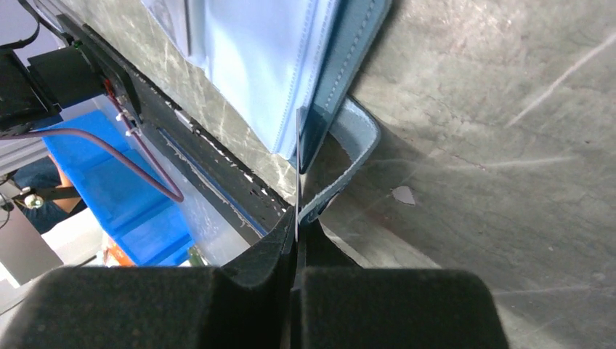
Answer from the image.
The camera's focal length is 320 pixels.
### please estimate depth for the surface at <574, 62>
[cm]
Approx. 6.3 centimeters

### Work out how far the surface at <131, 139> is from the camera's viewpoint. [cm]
Approx. 56.0 centimeters

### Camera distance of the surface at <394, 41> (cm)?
Approx. 9.0 centimeters

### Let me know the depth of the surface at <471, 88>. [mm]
Approx. 81 millimeters

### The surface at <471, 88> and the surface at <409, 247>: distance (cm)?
Approx. 7.8 centimeters

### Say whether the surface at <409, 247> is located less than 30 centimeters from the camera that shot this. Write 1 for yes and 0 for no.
1

